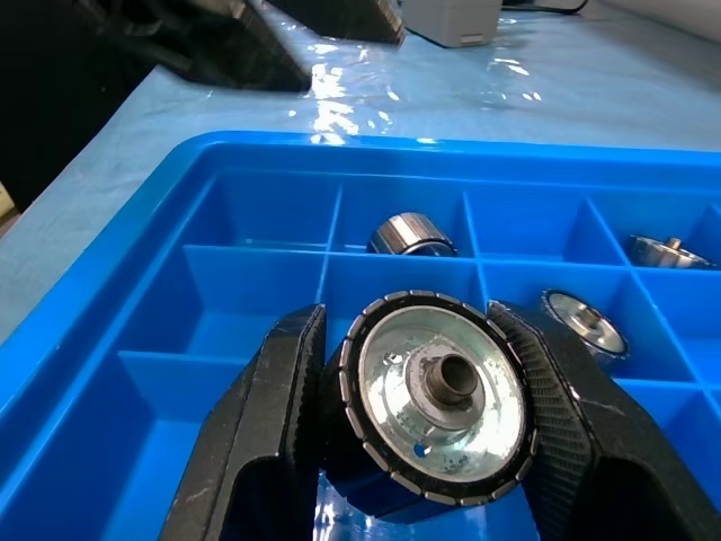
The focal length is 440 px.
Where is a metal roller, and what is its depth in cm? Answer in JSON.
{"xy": [429, 422], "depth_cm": 7.1}
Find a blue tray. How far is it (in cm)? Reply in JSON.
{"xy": [249, 228], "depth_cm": 21.5}
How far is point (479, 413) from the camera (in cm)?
7.3
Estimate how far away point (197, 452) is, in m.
0.061
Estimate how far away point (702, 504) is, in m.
0.054
